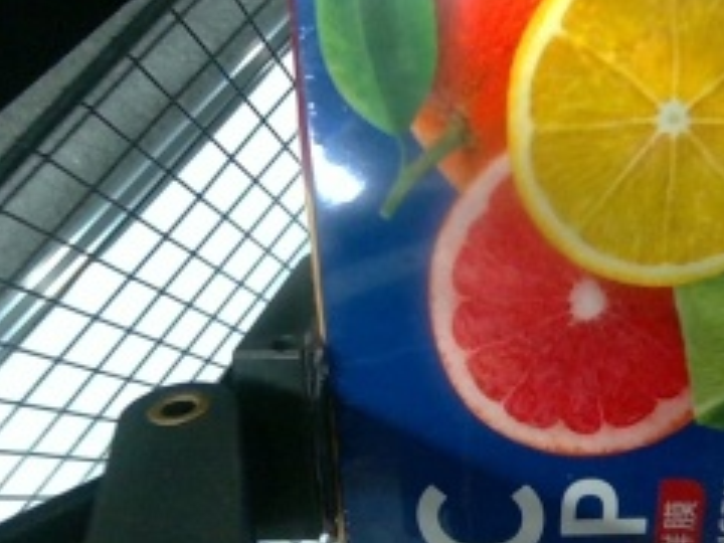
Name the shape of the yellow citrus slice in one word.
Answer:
Round
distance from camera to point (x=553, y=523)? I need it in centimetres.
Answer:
That's 6.3 cm.
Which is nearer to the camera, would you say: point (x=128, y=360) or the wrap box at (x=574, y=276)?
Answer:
the wrap box at (x=574, y=276)
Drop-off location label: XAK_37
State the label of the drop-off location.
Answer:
The drop-off location label is XAK_37.
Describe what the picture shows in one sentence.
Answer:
A blue package printed with citrus fruit and leaves is seen close up beside a dark wire grid, with a bright white area behind the grid.
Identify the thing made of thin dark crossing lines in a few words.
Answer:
A dark wire grid
